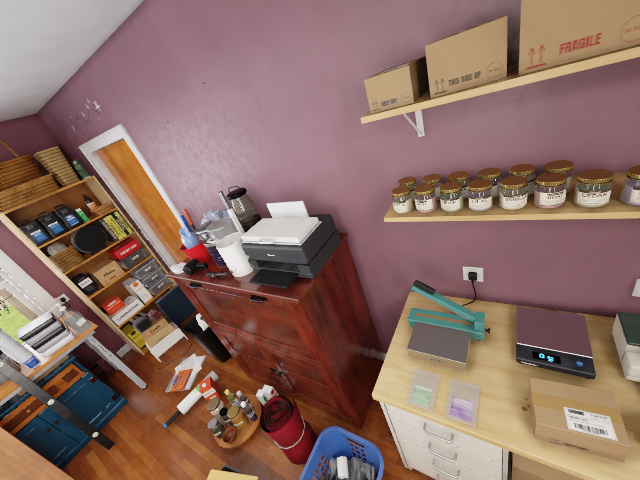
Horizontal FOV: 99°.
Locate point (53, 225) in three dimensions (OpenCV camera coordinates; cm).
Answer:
(-241.4, -13.1, 247.5)

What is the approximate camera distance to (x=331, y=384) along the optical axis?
1.577 metres

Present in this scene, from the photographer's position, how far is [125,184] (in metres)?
2.646

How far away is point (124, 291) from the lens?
318.3 cm

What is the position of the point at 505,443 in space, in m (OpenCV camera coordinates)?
(0.596, 0.654, 0.878)

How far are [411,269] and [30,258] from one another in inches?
134.22

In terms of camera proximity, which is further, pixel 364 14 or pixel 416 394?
pixel 416 394

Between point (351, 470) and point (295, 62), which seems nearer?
point (295, 62)

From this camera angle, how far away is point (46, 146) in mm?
2649

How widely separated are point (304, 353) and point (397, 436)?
59.8 cm

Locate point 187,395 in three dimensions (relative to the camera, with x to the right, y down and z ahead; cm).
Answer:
(-118.3, 138.8, 243.9)

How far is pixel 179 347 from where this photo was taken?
9.902 feet

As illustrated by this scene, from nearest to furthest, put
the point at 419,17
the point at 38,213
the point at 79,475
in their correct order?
the point at 419,17, the point at 79,475, the point at 38,213

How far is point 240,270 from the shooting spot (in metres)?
1.461

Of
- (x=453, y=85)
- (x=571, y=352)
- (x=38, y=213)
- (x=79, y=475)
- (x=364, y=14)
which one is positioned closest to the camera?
(x=453, y=85)

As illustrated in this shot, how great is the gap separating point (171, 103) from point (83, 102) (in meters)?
1.052

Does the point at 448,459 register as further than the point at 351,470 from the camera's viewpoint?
No

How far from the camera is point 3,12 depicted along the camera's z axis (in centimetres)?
101.7

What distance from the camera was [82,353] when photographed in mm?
2911

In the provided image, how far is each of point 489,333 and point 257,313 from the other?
113.0 centimetres

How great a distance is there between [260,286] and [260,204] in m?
0.630

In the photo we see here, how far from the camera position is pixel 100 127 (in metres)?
2.171

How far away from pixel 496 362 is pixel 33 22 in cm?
236.9
